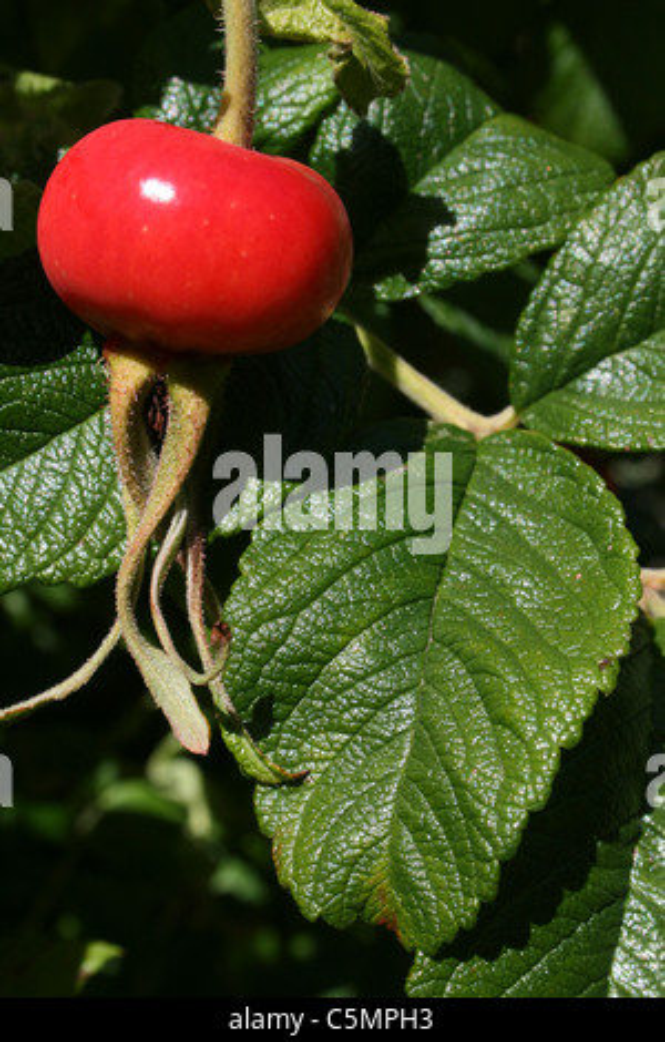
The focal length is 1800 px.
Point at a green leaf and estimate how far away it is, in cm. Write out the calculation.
Location: (431, 681)
Opposite edges: (311, 916), (546, 442)
Apparent size = √((546 - 311)² + (916 - 442)²) = 529 px
True size ≈ 4.4 cm
Depth = focal length × true size / apparent size = 1800 × 4.4 / 529 = 15.0 cm
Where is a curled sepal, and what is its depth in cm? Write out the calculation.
Location: (151, 515)
Opposite edges: (169, 364), (174, 732)
Apparent size = √((174 - 169)² + (732 - 364)²) = 368 px
True size ≈ 2.9 cm
Depth = focal length × true size / apparent size = 1800 × 2.9 / 368 = 14.2 cm
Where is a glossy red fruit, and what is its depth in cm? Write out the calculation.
Location: (191, 240)
Opposite edges: (41, 207), (349, 276)
Apparent size = √((349 - 41)² + (276 - 207)²) = 316 px
True size ≈ 2.4 cm
Depth = focal length × true size / apparent size = 1800 × 2.4 / 316 = 13.7 cm
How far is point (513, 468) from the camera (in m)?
0.161
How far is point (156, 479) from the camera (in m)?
0.140
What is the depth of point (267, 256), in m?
0.135
